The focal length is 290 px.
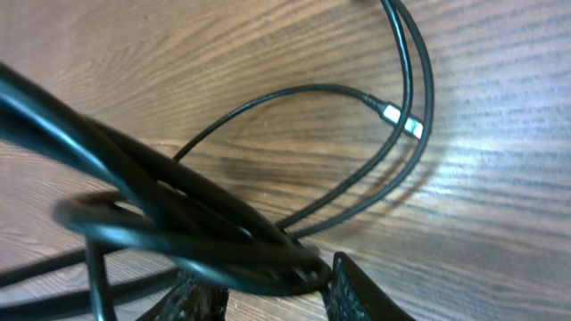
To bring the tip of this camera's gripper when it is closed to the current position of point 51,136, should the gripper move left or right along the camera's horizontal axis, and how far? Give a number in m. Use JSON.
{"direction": "left", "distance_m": 0.047}

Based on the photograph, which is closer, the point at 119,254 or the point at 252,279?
the point at 252,279

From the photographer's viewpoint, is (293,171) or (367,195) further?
(293,171)

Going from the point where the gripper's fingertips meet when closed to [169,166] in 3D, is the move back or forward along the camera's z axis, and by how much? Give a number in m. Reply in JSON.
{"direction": "back", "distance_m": 0.019}

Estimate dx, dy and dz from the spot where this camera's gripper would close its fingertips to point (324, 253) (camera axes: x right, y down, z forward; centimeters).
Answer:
(2.7, 2.8, 9.7)

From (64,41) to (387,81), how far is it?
0.561 meters

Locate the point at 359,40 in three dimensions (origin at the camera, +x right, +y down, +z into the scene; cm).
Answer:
(5.1, -7.9, 19.4)

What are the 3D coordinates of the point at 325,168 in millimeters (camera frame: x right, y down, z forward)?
(28, 7, 198)

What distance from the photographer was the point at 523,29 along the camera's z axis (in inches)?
5.72

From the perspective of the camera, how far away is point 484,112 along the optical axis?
0.151m

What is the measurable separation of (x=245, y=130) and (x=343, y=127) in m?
0.086

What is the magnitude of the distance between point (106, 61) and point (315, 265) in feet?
1.418

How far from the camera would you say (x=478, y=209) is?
0.148 m

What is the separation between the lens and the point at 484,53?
0.503 feet

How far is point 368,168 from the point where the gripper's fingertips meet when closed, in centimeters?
10.4

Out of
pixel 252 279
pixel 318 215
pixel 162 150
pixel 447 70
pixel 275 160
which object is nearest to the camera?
pixel 252 279

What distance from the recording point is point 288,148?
0.216 m

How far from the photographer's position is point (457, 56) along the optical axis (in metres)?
0.160

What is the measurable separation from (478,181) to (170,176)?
150mm

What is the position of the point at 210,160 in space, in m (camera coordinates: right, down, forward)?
(-0.066, 0.002, 0.261)

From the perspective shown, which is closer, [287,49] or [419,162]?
[419,162]

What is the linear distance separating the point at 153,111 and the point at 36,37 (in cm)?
47.8

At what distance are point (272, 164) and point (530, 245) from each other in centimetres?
15.7

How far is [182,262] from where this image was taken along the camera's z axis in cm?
6.7

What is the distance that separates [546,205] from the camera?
0.134 m

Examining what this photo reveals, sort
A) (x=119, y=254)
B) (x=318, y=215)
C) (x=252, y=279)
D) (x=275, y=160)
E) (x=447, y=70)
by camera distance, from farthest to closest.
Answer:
(x=119, y=254)
(x=275, y=160)
(x=318, y=215)
(x=447, y=70)
(x=252, y=279)

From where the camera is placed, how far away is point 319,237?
0.195m
